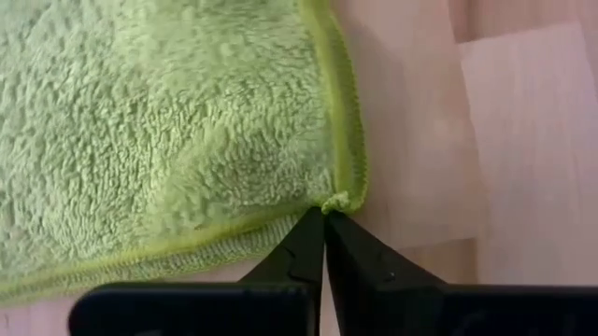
Depth to point (518, 273), please. No need to be exact.
Answer:
4 inches
What is the distance between the camera and point (80, 262)? No need to be exact.
Answer:
4 inches
how far away is point (63, 136) from the camera in this shot
No need to be exact.
Answer:
4 inches
What's the as-the-crow-flies distance from point (80, 262) to point (518, 273)? No need to be exact.
Answer:
6 inches
